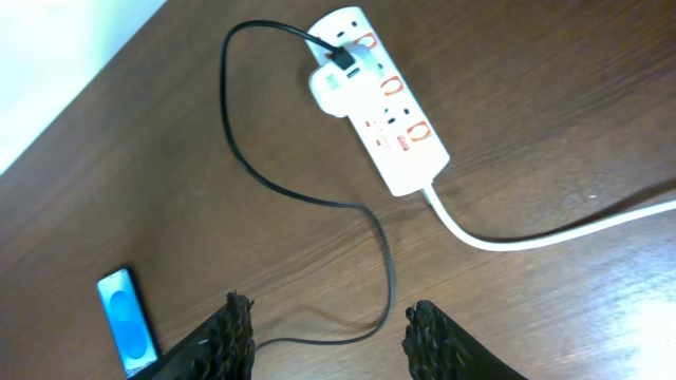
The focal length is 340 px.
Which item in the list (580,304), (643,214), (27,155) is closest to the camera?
(643,214)

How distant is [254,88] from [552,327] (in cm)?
41.6

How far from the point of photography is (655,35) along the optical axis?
0.959 feet

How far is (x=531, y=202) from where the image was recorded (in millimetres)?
326

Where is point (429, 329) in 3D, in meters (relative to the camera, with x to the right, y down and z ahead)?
(0.022, 0.033, 0.080)

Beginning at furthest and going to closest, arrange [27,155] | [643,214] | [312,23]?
[27,155] → [312,23] → [643,214]

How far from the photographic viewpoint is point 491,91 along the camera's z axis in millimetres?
336

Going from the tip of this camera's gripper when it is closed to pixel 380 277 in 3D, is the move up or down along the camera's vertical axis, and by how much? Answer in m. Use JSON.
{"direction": "down", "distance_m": 0.062}

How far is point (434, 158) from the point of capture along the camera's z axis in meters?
0.334

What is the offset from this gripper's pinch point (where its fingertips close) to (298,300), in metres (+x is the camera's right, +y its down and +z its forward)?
(-0.044, 0.099, 0.316)

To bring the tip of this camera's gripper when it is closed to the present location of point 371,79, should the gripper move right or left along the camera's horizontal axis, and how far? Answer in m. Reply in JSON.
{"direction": "right", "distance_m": 0.034}

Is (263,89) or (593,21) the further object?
(263,89)

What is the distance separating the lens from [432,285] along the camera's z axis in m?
0.359

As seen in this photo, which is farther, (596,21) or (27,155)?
(27,155)

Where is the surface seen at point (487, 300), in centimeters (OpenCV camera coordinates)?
(15.2, 11.1, 34.0)

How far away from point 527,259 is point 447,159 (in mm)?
123

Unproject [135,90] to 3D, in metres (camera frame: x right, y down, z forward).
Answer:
(-0.292, -0.144, 0.498)

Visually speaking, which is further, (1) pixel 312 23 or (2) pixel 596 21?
(1) pixel 312 23

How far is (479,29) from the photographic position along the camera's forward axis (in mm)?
339

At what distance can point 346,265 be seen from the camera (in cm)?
39.0

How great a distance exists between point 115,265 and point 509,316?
53.7 centimetres

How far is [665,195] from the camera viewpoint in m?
0.291

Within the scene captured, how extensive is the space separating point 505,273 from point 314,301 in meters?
0.210

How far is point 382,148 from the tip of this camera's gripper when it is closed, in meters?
0.270

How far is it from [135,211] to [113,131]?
12.9cm

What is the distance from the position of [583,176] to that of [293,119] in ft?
0.997

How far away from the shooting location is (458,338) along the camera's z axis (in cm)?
6.9
